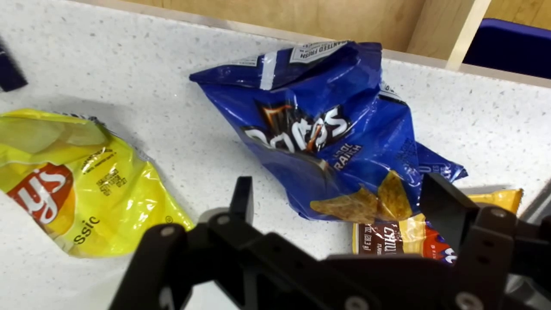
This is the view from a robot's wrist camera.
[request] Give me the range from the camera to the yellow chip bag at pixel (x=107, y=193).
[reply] As far as I can tell, the yellow chip bag at pixel (x=107, y=193) is 0.221 metres from the camera.
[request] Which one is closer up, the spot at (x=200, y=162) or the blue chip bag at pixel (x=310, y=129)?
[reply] From the camera's viewpoint, the closer of the spot at (x=200, y=162) and the blue chip bag at pixel (x=310, y=129) is the blue chip bag at pixel (x=310, y=129).
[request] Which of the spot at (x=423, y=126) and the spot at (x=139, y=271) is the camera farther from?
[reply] Between the spot at (x=423, y=126) and the spot at (x=139, y=271), the one lying at greater depth is the spot at (x=423, y=126).
